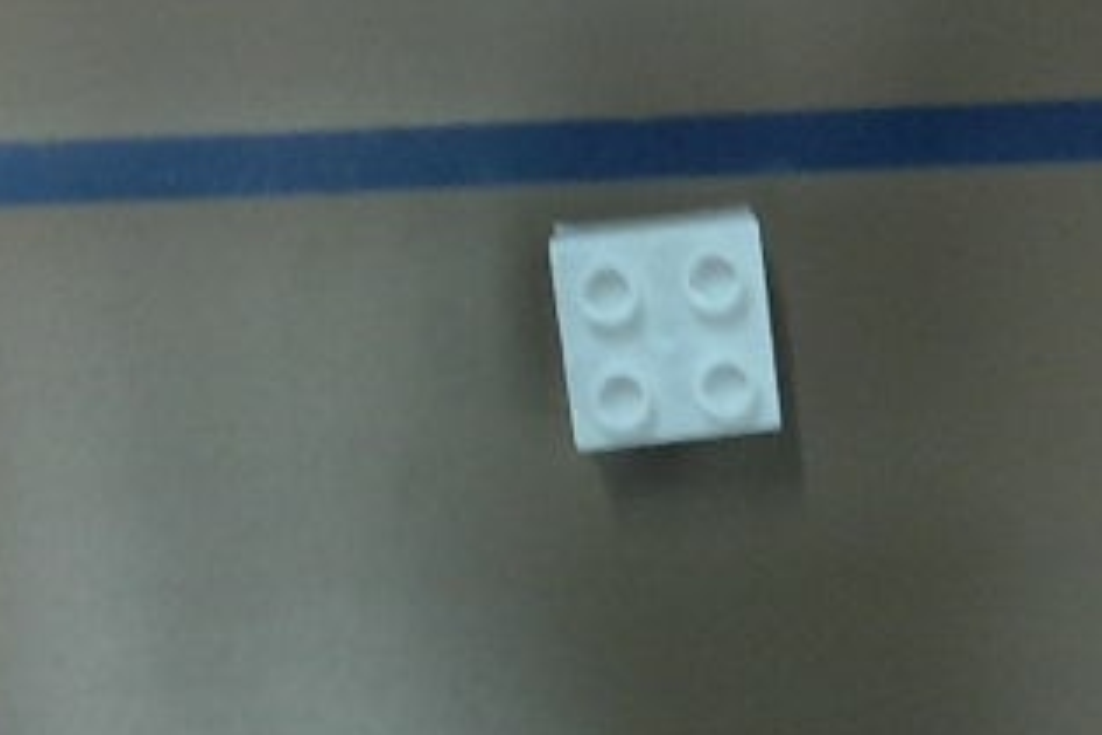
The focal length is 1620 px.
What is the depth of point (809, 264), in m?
0.26
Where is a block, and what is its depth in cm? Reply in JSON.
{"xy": [673, 341], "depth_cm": 24.3}
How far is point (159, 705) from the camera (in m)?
0.27
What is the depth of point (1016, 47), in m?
0.26
